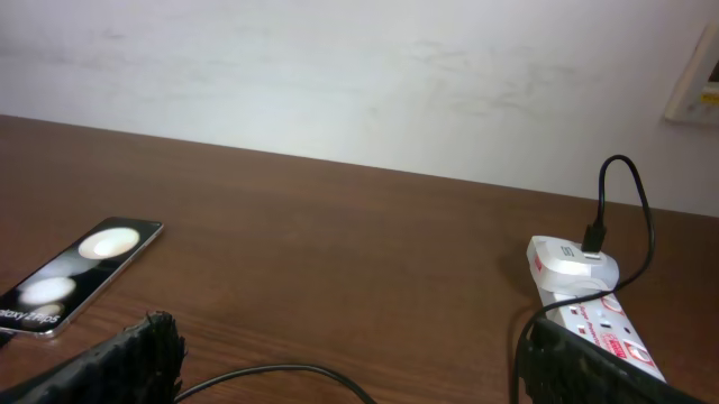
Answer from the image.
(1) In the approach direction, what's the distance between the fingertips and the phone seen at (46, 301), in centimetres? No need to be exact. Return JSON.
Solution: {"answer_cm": 18}
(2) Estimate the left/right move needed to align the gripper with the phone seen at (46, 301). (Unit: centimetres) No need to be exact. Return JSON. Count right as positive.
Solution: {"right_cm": -27}
